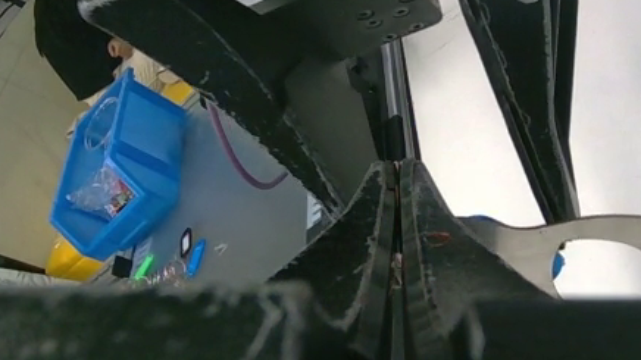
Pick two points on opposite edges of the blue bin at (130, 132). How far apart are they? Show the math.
Real size ≈ 24.3 cm
Edge pixels: (62, 234), (177, 106)
Size in pixels = √((177 − 62)² + (234 − 106)²) = 172 px
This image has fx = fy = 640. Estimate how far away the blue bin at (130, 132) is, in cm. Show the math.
Depth = focal length × real size / size in pixels = 640 × 24.3 / 172 = 90.4 cm
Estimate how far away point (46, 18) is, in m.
2.656
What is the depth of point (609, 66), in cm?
45.7
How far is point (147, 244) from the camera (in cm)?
88.0
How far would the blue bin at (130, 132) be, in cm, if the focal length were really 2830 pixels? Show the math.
Depth = focal length × real size / size in pixels = 2830 × 24.3 / 172 = 399.8 cm
